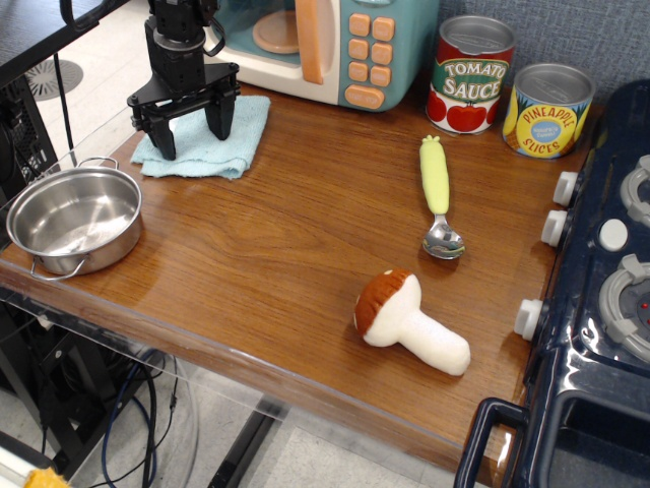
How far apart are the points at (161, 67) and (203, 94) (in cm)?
4.6
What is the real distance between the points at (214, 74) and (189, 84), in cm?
3.0
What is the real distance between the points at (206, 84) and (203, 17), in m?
0.067
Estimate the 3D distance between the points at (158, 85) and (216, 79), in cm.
4.9
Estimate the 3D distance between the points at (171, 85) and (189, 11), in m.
0.070
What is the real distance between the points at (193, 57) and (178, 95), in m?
0.034
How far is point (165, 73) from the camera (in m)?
0.507
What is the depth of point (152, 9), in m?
0.472
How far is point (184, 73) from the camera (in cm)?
50.0
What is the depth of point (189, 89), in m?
0.514
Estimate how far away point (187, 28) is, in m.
0.469
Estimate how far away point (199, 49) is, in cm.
49.4
